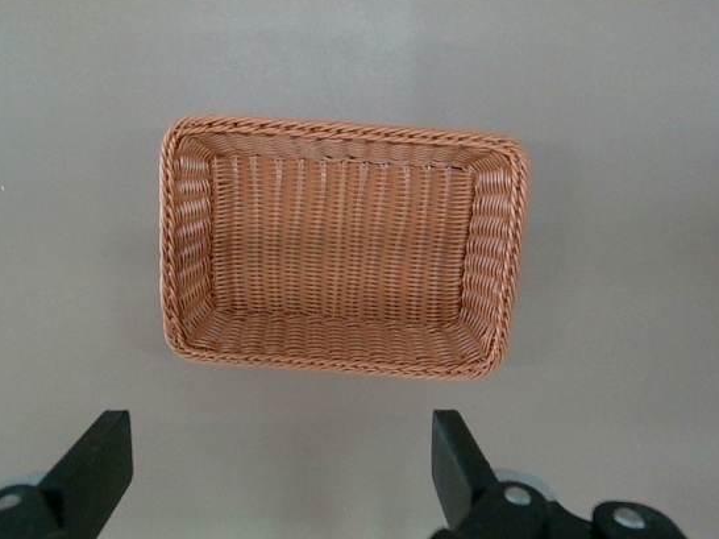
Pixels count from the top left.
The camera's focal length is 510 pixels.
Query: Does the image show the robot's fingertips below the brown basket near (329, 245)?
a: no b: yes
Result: b
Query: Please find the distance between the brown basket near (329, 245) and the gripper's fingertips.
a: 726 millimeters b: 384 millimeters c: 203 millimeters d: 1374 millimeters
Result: b
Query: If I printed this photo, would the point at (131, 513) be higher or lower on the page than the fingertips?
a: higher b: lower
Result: b
